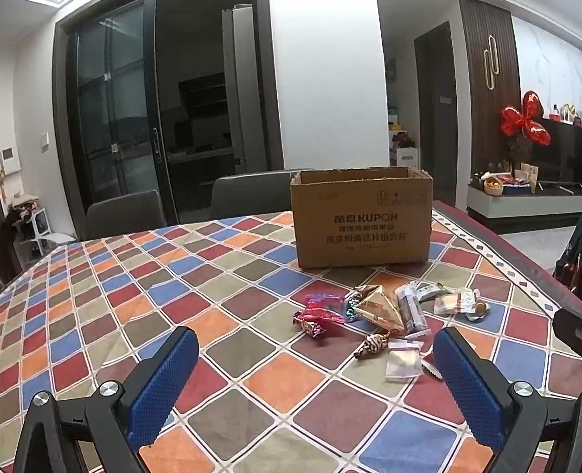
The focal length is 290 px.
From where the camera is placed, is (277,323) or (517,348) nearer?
(517,348)

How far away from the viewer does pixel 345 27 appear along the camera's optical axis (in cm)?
121.5

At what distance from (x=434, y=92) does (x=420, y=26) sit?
0.897m

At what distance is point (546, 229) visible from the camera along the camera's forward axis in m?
1.999

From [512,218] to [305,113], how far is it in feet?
6.627

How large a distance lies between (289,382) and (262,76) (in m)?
1.474

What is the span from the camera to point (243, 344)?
1.113 feet

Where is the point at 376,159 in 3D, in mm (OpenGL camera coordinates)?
(470, 433, -1505)

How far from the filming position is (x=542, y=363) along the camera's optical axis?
20.7 cm

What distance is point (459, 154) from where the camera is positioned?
2.396 meters

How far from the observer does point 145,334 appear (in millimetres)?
370

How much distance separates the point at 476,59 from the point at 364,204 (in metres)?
2.559

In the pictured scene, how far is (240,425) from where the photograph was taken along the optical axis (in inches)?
8.94

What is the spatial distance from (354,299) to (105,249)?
768mm

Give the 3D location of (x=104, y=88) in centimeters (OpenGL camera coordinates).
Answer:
(-125.2, 97.5, -139.7)

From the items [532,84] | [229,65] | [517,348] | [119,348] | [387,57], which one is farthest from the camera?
[387,57]

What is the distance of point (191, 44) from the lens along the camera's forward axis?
2833mm

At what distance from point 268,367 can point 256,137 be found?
1496 mm

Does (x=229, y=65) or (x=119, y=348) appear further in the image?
(x=229, y=65)

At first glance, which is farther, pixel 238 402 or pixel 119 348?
pixel 119 348

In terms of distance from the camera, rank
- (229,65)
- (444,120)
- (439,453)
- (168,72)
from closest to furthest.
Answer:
(439,453) < (229,65) < (444,120) < (168,72)

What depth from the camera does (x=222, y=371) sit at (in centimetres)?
29.8

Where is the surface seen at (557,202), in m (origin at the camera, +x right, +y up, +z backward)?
(2.593, 0.378, -1.872)
